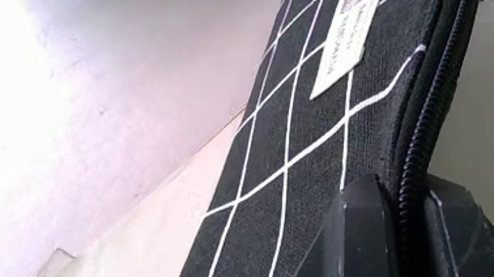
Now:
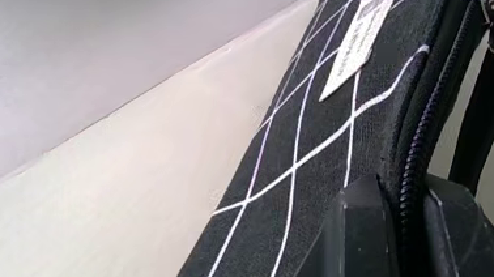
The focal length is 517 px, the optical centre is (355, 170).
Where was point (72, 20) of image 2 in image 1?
[194, 21]
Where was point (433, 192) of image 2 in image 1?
on the gripper
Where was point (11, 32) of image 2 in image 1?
[142, 43]
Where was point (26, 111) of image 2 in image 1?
[169, 117]
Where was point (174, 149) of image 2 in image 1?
hidden
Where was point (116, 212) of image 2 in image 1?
hidden
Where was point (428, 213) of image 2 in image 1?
on the gripper
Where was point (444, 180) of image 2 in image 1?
on the gripper
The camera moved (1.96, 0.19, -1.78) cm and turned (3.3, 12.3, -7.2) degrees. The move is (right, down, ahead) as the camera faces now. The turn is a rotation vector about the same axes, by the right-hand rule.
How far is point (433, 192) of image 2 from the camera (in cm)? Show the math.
In image 1: it moves with the camera, so can't triangulate
Depth by eye: about 8.0 cm
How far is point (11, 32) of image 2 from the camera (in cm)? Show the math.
In image 1: (142, 43)
Lens distortion: too large to triangulate
Depth by eye: about 29.2 cm
